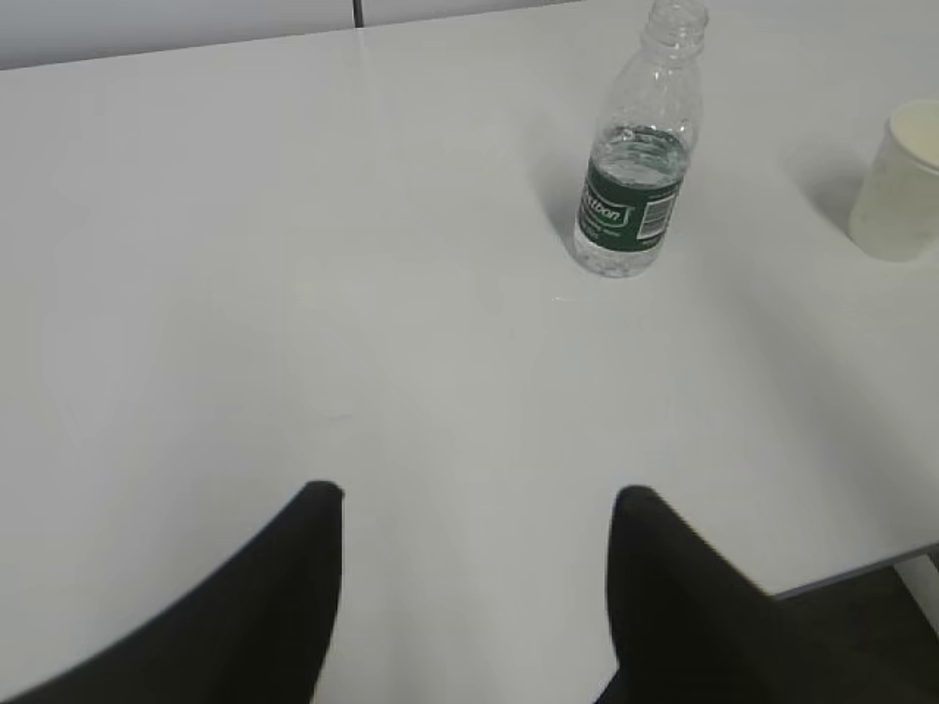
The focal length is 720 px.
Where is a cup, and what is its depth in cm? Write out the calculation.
Pixel: (901, 182)
Edges: (892, 112), (892, 261)
Size in the image = 261 - 112 = 149 px
Real size: about 9.9 cm
Depth = focal length * real size / size in the image = 720 * 9.9 / 149 = 47.8 cm
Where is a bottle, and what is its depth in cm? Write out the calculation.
Pixel: (636, 162)
Edges: (601, 121), (691, 151)
Size in the image = sqrt((691 - 601)^2 + (151 - 121)^2) = 95 px
Real size: about 5.3 cm
Depth = focal length * real size / size in the image = 720 * 5.3 / 95 = 40.2 cm
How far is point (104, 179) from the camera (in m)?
0.545
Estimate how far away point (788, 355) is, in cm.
44.1
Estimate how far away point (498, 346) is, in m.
0.446
